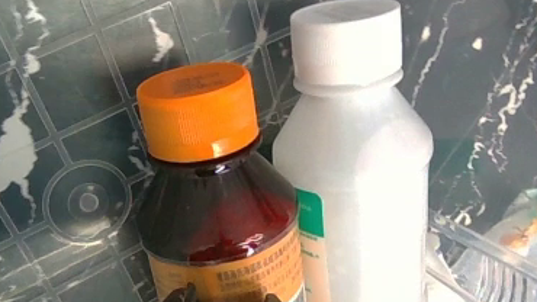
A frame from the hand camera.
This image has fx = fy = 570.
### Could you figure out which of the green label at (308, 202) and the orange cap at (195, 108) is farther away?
The green label, by depth.

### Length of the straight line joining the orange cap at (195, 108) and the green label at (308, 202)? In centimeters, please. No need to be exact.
roughly 4cm

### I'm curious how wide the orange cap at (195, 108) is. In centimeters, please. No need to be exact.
The orange cap at (195, 108): about 3cm.

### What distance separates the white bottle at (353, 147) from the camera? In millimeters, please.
Roughly 148mm from the viewpoint.

